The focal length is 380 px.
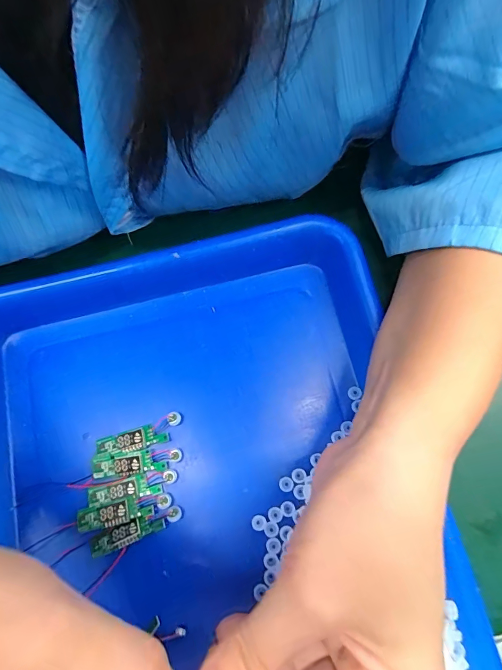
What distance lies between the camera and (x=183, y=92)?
0.17 meters

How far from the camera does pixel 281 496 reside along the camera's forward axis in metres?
0.21

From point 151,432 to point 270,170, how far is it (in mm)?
162

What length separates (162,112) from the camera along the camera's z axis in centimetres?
17.6

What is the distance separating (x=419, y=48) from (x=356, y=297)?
0.11 metres

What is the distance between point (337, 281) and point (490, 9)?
12.8cm

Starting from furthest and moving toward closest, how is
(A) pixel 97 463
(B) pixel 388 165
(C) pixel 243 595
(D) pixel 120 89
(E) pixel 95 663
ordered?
(B) pixel 388 165
(A) pixel 97 463
(C) pixel 243 595
(D) pixel 120 89
(E) pixel 95 663

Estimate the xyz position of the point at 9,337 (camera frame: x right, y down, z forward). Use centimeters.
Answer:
(-15.2, 0.2, 24.0)

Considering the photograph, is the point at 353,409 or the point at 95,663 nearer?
the point at 95,663

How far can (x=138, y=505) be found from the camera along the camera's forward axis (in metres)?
0.21

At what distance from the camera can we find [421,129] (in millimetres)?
188

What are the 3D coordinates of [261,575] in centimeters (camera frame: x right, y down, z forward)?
(0.6, 12.8, 19.4)

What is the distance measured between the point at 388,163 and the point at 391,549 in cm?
22.0

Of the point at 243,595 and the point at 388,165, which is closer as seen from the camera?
the point at 243,595

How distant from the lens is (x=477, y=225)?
172 millimetres

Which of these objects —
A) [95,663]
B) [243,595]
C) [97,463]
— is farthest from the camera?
[97,463]

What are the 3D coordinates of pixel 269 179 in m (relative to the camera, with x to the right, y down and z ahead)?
(0.010, -0.087, 0.223)

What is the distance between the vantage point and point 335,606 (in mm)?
107

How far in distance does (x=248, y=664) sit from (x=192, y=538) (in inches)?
3.86

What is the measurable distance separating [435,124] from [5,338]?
265 mm

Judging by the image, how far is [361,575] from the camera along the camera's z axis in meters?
0.11

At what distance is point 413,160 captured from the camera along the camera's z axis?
20.8 centimetres

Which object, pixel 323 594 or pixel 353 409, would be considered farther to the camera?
pixel 353 409
